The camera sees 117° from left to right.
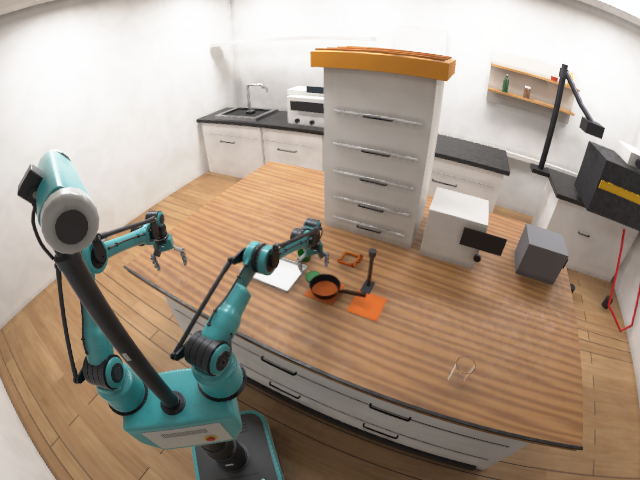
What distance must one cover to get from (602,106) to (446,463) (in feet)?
13.35

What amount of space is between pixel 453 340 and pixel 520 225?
4.040ft

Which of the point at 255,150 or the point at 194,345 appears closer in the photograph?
the point at 194,345

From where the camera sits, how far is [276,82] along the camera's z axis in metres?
4.37

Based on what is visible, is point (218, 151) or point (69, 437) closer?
point (69, 437)

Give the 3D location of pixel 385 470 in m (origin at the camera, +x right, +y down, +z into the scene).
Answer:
(0.393, 1.385, 1.497)

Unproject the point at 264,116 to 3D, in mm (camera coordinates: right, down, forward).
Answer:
(-751, -1672, 3968)

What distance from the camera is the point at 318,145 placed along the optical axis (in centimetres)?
361.6

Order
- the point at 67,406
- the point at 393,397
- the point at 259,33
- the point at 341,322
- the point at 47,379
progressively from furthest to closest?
the point at 259,33, the point at 47,379, the point at 67,406, the point at 341,322, the point at 393,397

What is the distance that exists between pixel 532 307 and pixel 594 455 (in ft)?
4.92

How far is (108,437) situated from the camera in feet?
5.02

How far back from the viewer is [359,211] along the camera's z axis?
1768 millimetres

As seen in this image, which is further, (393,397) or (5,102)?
(5,102)

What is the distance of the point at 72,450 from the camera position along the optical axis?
4.505 ft

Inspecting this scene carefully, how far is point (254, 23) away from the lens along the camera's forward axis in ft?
12.80

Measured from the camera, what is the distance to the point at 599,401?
5.133ft

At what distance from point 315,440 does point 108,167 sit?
11.861 ft

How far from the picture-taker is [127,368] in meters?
0.82

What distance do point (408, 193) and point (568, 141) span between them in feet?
10.22

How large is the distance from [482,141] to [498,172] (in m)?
1.01

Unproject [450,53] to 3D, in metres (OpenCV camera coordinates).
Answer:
(1.570, -2.244, 3.077)

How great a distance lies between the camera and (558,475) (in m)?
1.23

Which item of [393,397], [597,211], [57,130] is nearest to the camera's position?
[393,397]
